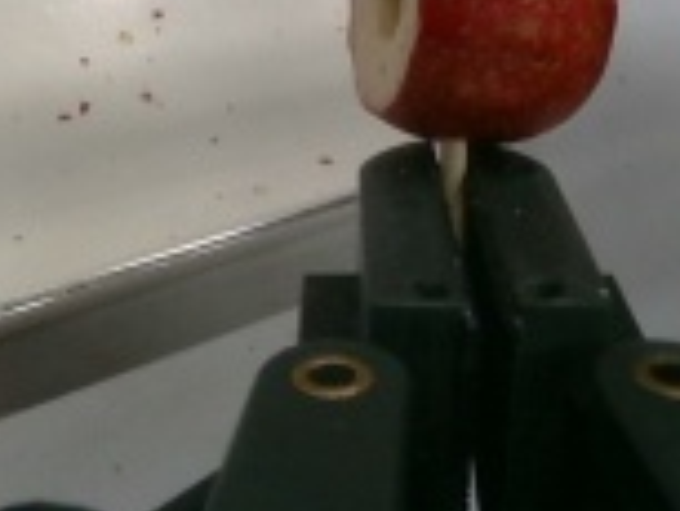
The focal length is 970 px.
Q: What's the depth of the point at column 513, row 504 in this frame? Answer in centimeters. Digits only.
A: 7.6
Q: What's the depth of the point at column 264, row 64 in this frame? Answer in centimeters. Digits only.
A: 19.0
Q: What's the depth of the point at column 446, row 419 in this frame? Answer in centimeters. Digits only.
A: 7.7
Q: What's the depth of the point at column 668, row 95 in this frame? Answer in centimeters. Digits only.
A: 24.0
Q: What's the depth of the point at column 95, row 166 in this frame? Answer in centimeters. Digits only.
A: 16.1
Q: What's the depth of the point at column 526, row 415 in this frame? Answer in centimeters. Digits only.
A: 7.5
